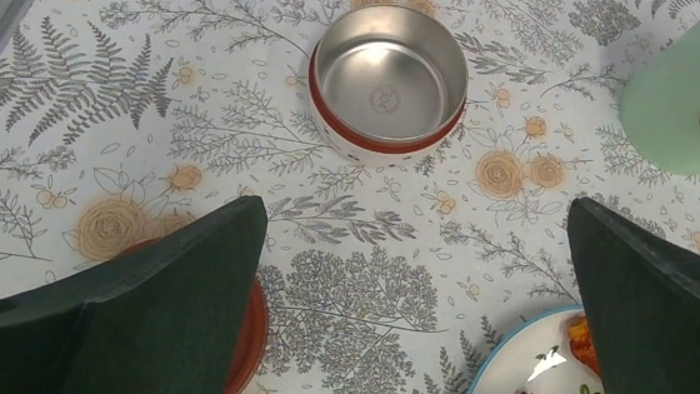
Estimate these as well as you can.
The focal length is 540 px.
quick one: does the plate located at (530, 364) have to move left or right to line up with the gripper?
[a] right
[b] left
[b] left
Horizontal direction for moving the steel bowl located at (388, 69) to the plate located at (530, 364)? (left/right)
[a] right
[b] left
[a] right
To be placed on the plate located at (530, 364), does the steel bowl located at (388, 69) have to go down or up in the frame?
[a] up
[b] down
[b] down
